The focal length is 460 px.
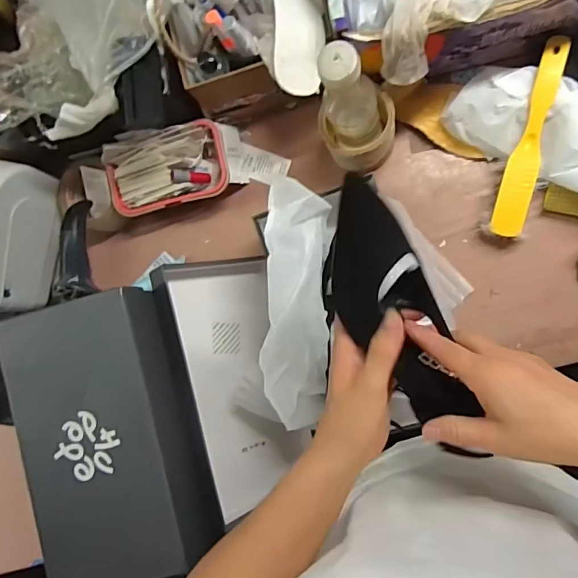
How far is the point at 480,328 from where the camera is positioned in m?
0.566

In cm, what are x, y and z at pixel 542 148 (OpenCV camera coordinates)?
(30.1, -16.6, 52.2)

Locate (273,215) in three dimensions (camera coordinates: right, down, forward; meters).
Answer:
(-0.014, -0.079, 0.499)

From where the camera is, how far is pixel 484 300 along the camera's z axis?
567mm

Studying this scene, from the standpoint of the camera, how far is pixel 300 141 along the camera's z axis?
0.630 m

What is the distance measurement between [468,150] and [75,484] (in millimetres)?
592

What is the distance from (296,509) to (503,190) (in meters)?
0.431

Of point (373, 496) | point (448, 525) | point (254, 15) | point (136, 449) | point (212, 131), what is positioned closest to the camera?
point (448, 525)

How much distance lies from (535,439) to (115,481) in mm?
408

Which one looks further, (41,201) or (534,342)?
(41,201)

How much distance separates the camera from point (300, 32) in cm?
49.9

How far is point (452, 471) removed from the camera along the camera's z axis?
40.6 cm

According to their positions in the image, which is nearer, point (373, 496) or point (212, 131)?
point (373, 496)

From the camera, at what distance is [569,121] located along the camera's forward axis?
0.500 metres

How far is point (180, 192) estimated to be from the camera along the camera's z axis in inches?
24.28

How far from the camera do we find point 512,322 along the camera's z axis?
556 mm

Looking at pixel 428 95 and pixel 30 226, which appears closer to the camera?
pixel 428 95

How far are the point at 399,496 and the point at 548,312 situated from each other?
325 mm

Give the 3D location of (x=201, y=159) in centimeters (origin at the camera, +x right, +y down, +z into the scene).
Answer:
(-11.5, -17.6, 63.9)

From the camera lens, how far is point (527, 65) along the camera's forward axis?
20.34 inches

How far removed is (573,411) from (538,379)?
0.027m

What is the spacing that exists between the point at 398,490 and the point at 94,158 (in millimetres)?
583

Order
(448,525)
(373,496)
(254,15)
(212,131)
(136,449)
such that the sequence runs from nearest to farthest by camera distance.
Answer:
(448,525) < (373,496) < (136,449) < (254,15) < (212,131)
